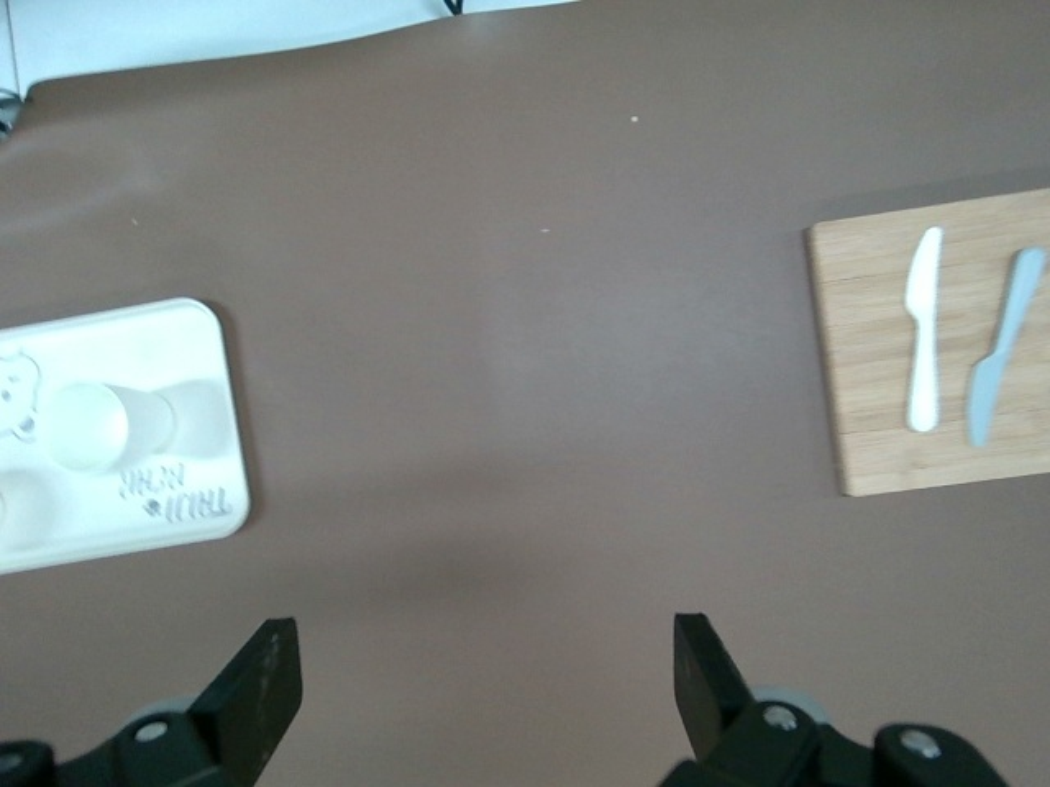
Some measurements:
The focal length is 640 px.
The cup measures 7.0 cm across.
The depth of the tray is 58.2 cm.
